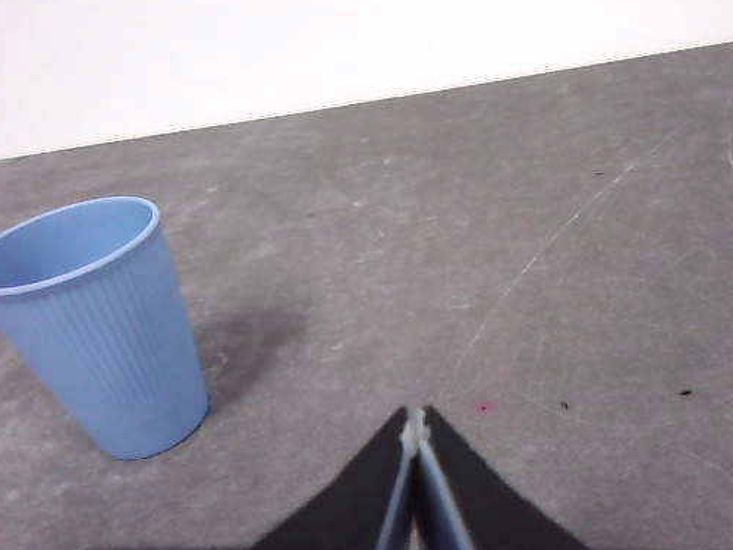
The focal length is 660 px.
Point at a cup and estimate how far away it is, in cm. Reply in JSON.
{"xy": [76, 282], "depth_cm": 24.2}
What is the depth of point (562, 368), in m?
0.319
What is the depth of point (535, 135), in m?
0.576
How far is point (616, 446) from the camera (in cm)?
27.3
